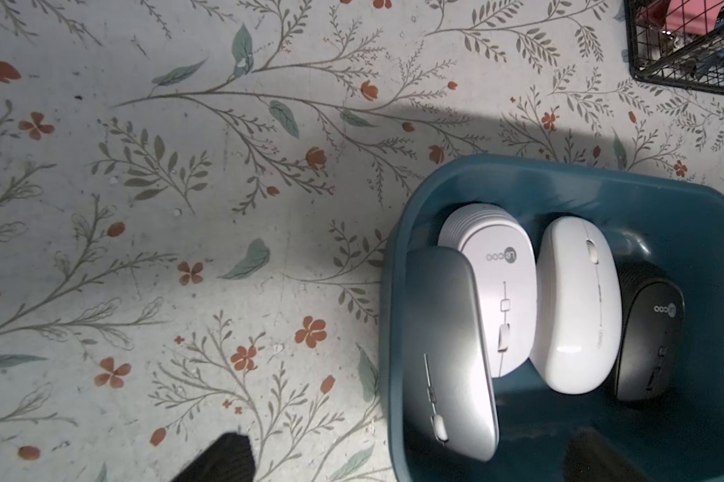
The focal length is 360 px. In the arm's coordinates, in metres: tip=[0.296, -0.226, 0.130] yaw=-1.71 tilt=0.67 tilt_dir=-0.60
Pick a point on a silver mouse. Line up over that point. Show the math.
Silver mouse: at (448, 389)
Going straight down, the gripper lands at: (335, 364)
Offset right in the picture ≈ 0.051 m
Offset up in the picture ≈ -0.008 m
Picture right, in the arm's axes = (cos(yaw), sin(yaw)) = (cos(-1.71), sin(-1.71)) = (-0.139, -0.990)
Picture up, in the arm's axes = (-sin(yaw), cos(yaw)) = (0.990, -0.139)
Move = offset right × picture right + offset up × picture up = 0.051 × (-0.139, -0.990) + (-0.008) × (0.990, -0.139) = (-0.015, -0.049) m
Target = tip + move = (0.296, -0.226) + (-0.015, -0.049) = (0.281, -0.275) m
Length of the move = √((-0.015)² + (-0.049)²) = 0.051 m
Already lined up (within 0.02 m)? 0.051 ≥ 0.02, so no
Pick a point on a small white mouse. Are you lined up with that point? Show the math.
Small white mouse: at (573, 354)
Going straight down, the gripper lands at: (335, 364)
Offset right in the picture ≈ 0.140 m
Offset up in the picture ≈ 0.001 m
Picture right, in the arm's axes = (cos(yaw), sin(yaw)) = (cos(-1.71), sin(-1.71)) = (-0.139, -0.990)
Picture up, in the arm's axes = (-sin(yaw), cos(yaw)) = (0.990, -0.139)
Move = offset right × picture right + offset up × picture up = 0.140 × (-0.139, -0.990) + 0.001 × (0.990, -0.139) = (-0.018, -0.139) m
Target = tip + move = (0.296, -0.226) + (-0.018, -0.139) = (0.278, -0.365) m
Length of the move = √((-0.018)² + (-0.139)²) = 0.140 m
Lined up (within 0.02 m)? 0.140 ≥ 0.02, so no
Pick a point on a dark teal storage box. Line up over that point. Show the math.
Dark teal storage box: at (687, 438)
Going straight down, the gripper lands at: (335, 364)
Offset right in the picture ≈ 0.217 m
Offset up in the picture ≈ -0.050 m
Picture right, in the arm's axes = (cos(yaw), sin(yaw)) = (cos(-1.71), sin(-1.71)) = (-0.139, -0.990)
Picture up, in the arm's axes = (-sin(yaw), cos(yaw)) = (0.990, -0.139)
Move = offset right × picture right + offset up × picture up = 0.217 × (-0.139, -0.990) + (-0.050) × (0.990, -0.139) = (-0.080, -0.208) m
Target = tip + move = (0.296, -0.226) + (-0.080, -0.208) = (0.216, -0.434) m
Length of the move = √((-0.080)² + (-0.208)²) = 0.223 m
Already lined up (within 0.02 m)? 0.223 ≥ 0.02, so no
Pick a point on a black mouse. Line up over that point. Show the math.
Black mouse: at (652, 296)
Going straight down, the gripper lands at: (335, 364)
Offset right in the picture ≈ 0.205 m
Offset up in the picture ≈ 0.035 m
Picture right, in the arm's axes = (cos(yaw), sin(yaw)) = (cos(-1.71), sin(-1.71)) = (-0.139, -0.990)
Picture up, in the arm's axes = (-sin(yaw), cos(yaw)) = (0.990, -0.139)
Move = offset right × picture right + offset up × picture up = 0.205 × (-0.139, -0.990) + 0.035 × (0.990, -0.139) = (0.006, -0.208) m
Target = tip + move = (0.296, -0.226) + (0.006, -0.208) = (0.302, -0.434) m
Length of the move = √(0.006² + (-0.208)²) = 0.208 m
Already lined up (within 0.02 m)? 0.208 ≥ 0.02, so no
